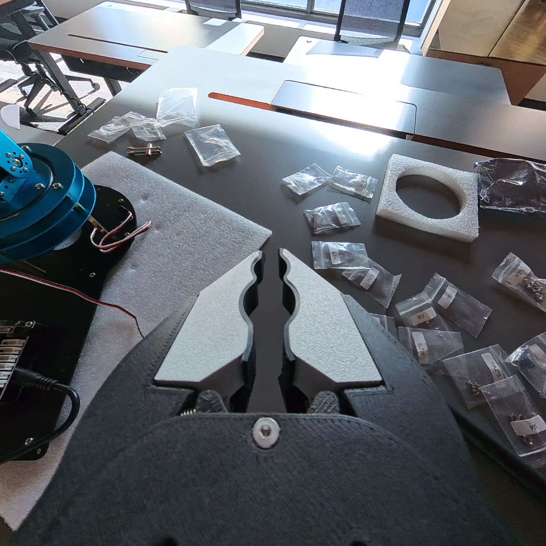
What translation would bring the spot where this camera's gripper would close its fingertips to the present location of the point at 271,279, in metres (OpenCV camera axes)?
(-0.001, 0.022, 0.100)

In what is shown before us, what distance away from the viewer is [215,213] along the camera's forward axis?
291mm

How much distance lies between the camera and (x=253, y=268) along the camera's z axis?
114 millimetres

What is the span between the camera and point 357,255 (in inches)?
10.50

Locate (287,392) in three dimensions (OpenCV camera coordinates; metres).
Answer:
(0.012, 0.105, 0.201)

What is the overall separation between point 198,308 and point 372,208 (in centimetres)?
28.8

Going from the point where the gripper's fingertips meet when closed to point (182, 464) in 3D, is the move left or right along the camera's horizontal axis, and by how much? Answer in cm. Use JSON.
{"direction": "left", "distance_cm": 1.8}

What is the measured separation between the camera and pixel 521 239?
287 millimetres

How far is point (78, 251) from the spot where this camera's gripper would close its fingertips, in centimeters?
23.3

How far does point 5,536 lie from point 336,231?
375mm

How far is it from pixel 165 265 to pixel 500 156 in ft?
1.75

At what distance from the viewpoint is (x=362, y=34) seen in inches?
64.15

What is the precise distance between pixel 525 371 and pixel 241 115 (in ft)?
1.65

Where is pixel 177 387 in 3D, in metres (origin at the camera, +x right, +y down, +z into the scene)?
(-0.027, 0.032, 0.064)

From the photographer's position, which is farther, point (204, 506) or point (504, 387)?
point (504, 387)

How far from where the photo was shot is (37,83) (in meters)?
2.03

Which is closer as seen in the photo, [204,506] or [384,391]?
[204,506]

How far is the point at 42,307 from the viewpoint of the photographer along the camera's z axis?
0.22 metres

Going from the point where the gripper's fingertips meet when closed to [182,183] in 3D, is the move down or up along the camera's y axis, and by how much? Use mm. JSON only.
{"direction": "up", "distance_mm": 109}

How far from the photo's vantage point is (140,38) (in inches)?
54.78

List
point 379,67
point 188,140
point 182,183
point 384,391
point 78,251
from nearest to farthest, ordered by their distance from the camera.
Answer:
point 384,391 → point 78,251 → point 182,183 → point 188,140 → point 379,67

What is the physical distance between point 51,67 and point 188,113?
2502mm

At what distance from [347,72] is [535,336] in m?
1.58

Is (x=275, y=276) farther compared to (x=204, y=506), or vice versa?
(x=275, y=276)

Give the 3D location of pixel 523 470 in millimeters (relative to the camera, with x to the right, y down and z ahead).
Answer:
(187, 147, 171)

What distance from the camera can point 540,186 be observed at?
299 mm

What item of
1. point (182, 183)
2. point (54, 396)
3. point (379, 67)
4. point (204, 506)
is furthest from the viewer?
point (379, 67)
